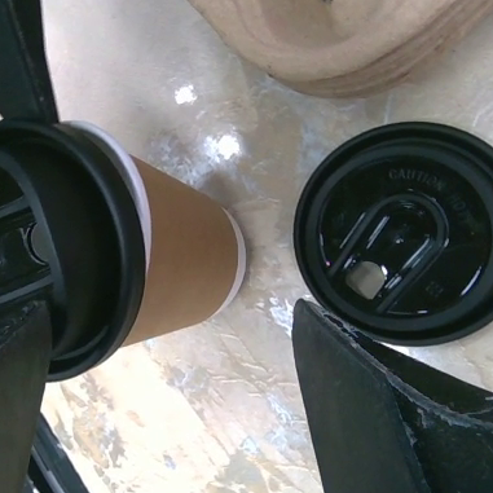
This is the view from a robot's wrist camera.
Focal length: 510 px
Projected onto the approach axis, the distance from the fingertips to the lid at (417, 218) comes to 4.8 centimetres.
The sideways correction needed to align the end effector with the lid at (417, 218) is 9.1 centimetres right.
